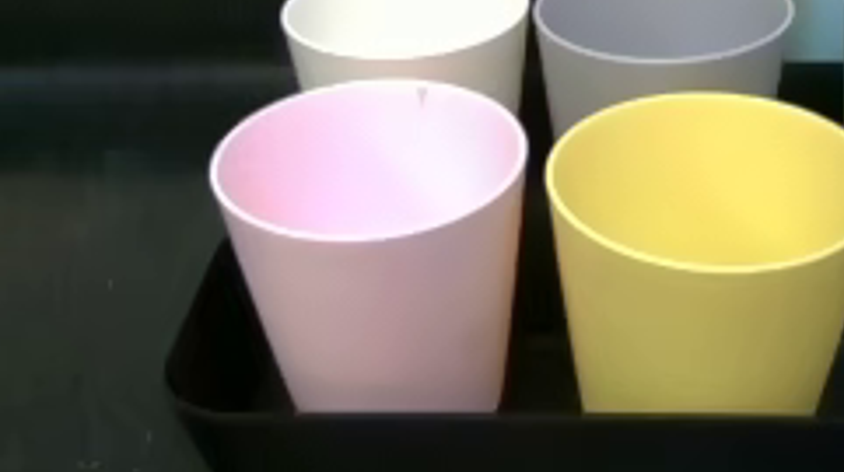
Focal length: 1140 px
<question>Compared to 6 inches, is the pink cup at column 369, row 173 wider?</question>
<answer>Nope</answer>
<question>From this vantage point, how far off is the yellow cup at column 719, row 190 in inches? Roughly is fine.</question>
<answer>About 12 inches</answer>
